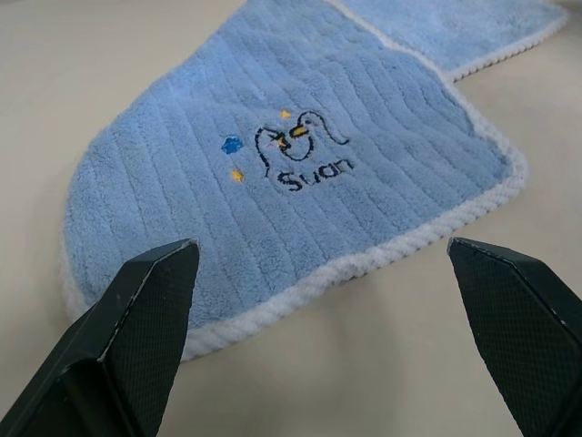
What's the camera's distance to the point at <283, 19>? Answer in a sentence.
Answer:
The camera is 10.1 inches from the point at <283, 19>.
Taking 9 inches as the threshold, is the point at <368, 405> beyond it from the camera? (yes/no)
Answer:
no
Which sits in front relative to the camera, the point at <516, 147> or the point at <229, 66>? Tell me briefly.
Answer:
The point at <516, 147>.
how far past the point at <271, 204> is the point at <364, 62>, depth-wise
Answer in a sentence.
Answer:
It's 2.5 inches deeper.
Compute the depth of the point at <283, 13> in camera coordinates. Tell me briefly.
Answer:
About 10.4 inches from the camera.
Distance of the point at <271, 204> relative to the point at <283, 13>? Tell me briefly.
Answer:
approx 7.2 inches
